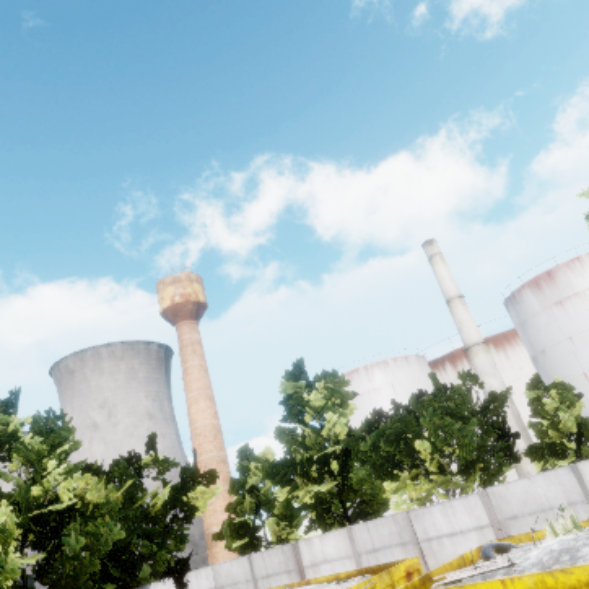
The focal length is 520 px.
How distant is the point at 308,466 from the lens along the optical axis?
23.9 meters

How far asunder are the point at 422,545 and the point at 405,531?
783 mm

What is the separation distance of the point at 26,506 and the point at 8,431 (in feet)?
9.44

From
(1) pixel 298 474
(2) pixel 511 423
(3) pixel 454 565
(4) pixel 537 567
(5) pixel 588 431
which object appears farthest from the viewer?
(2) pixel 511 423

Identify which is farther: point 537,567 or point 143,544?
point 143,544

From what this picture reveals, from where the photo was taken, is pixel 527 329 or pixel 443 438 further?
pixel 527 329

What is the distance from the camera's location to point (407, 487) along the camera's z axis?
873 inches

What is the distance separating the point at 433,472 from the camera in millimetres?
20132

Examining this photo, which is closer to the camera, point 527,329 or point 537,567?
point 537,567

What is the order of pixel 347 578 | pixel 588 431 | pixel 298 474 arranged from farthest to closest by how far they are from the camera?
pixel 588 431 → pixel 298 474 → pixel 347 578

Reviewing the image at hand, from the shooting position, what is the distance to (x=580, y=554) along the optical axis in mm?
9441

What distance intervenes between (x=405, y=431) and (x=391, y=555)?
13.8 ft

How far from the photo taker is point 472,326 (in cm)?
4878

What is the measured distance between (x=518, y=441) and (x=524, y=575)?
1555 inches

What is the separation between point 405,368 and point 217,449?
99.0 ft

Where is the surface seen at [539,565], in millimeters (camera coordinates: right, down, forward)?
(4310, 4710, 9722)

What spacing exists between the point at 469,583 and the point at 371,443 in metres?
11.8

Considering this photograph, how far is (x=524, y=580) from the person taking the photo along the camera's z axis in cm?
889

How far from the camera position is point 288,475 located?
23.0m

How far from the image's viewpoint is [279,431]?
26.0 m

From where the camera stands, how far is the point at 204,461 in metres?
72.3

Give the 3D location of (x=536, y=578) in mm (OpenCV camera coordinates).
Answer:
(3829, 4446, 8773)

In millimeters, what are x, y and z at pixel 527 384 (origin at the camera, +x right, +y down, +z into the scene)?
(11828, 4444, 27050)
